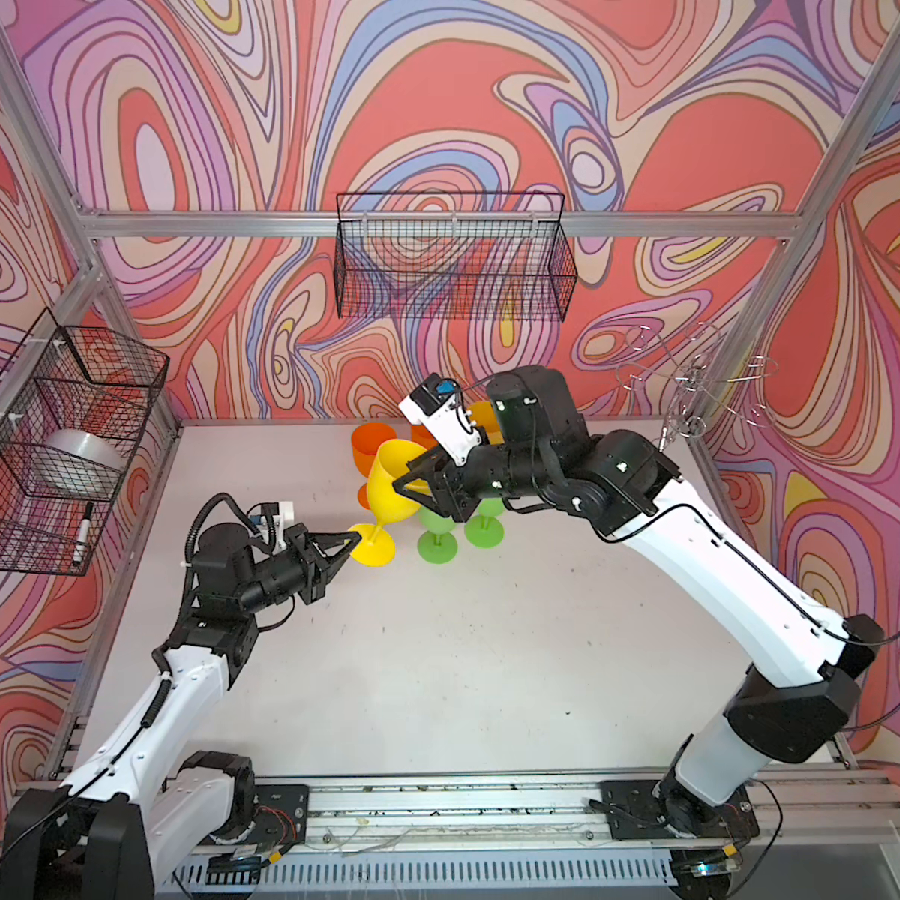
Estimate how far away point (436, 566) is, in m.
1.004
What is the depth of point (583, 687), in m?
0.871
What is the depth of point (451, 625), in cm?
92.8
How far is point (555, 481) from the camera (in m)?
0.484
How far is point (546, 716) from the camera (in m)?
0.848
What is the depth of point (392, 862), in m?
0.713
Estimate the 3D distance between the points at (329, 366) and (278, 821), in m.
0.822
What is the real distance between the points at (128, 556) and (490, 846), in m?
0.807
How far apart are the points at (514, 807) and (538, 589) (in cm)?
34.4
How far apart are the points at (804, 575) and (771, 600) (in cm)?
65.1
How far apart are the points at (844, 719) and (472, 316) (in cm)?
87.9
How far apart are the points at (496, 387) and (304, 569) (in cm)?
35.0
